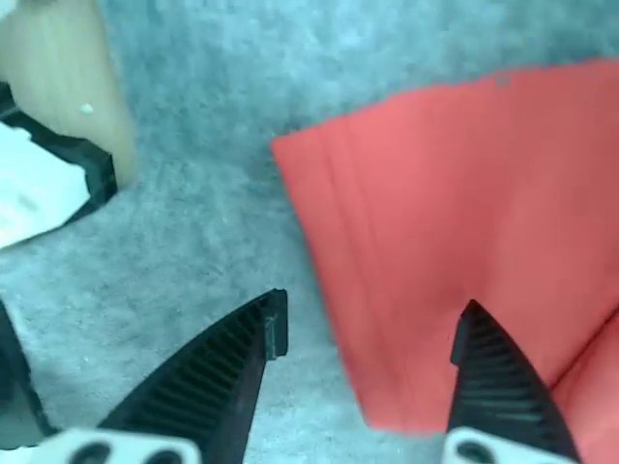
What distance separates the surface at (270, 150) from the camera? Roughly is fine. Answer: 11 cm.
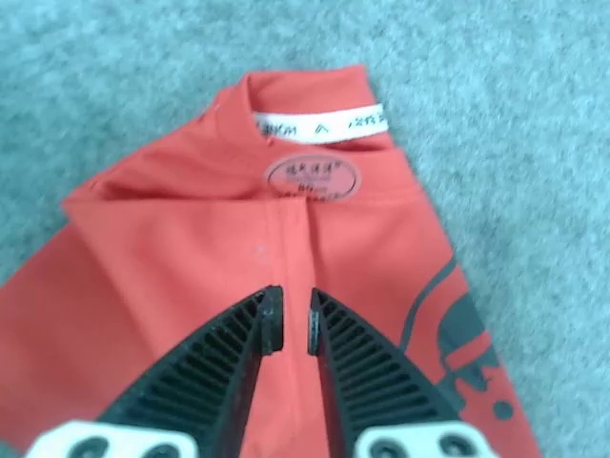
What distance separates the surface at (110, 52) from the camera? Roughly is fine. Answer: 17 cm.
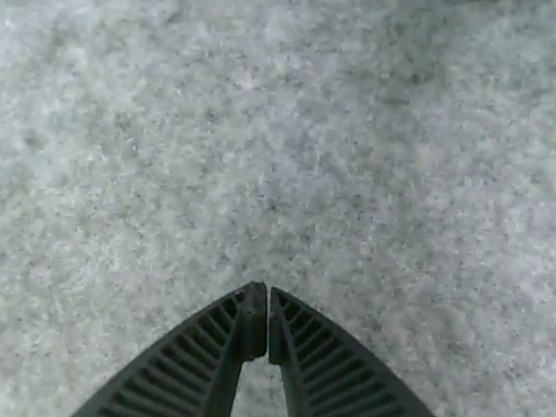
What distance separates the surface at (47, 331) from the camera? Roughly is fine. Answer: 14 cm.
